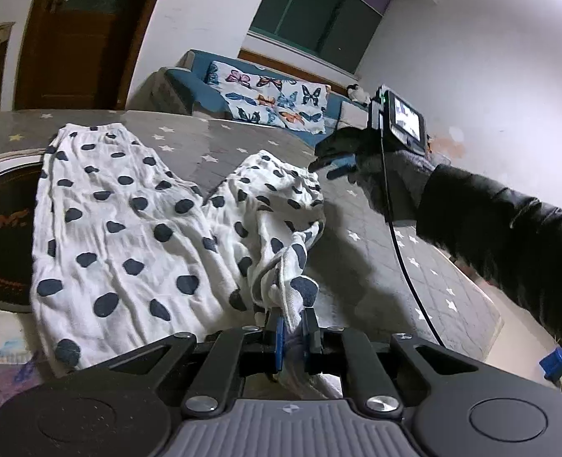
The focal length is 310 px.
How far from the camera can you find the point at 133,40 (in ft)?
5.307

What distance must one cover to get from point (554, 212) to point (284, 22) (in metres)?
3.401

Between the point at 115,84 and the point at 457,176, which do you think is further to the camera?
the point at 115,84

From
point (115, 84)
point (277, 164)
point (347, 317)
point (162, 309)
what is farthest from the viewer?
point (115, 84)

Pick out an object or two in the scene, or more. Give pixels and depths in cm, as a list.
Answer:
- grey star-patterned table cover (378, 247): 44.6 cm

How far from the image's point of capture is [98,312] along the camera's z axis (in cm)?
18.1

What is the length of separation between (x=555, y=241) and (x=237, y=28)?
2.432 metres

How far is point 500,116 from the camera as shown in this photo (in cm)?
235.9

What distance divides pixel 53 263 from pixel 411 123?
0.438 m

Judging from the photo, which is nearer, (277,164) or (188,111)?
(277,164)

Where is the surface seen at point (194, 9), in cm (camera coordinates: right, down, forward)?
(-62.2, -154.8, 171.6)

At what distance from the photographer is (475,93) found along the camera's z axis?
2.528 m

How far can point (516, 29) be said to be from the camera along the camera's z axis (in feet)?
6.507

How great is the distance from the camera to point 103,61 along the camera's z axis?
1746 mm

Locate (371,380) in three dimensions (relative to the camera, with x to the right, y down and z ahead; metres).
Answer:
(0.021, 0.036, 0.065)

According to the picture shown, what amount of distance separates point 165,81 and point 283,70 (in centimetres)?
148.4

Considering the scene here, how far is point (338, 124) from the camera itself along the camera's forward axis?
9.563 feet

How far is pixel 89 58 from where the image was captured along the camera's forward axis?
1.671 m
